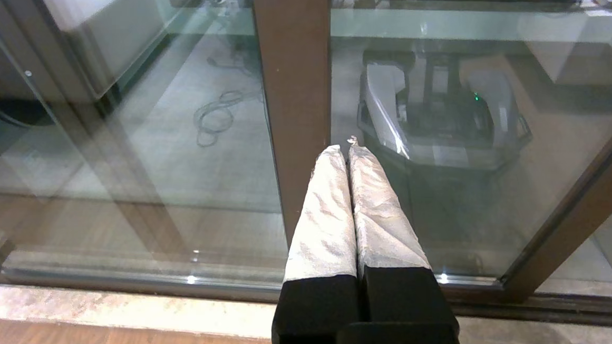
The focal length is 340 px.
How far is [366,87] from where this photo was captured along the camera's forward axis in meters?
0.524

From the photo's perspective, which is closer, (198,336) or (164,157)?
(164,157)

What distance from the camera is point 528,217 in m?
0.720

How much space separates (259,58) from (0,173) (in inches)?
27.96

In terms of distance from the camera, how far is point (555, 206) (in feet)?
2.243

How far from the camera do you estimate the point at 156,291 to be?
1.054 metres

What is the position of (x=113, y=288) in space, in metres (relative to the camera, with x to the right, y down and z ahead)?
(-0.603, 0.366, 1.072)

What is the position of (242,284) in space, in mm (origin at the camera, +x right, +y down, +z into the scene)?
(-188, 335, 1012)

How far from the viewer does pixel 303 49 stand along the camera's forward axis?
42.6 cm

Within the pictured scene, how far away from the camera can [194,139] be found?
632mm

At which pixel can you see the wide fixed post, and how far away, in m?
(292,88), 0.469 m

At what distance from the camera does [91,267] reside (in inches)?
42.33

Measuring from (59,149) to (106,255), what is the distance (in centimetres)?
46.0

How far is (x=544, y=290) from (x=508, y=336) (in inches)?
8.31

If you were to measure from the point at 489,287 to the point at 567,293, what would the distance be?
28.8 centimetres

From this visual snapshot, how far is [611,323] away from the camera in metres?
0.921

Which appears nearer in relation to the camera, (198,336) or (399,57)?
(399,57)

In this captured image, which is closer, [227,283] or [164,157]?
[164,157]
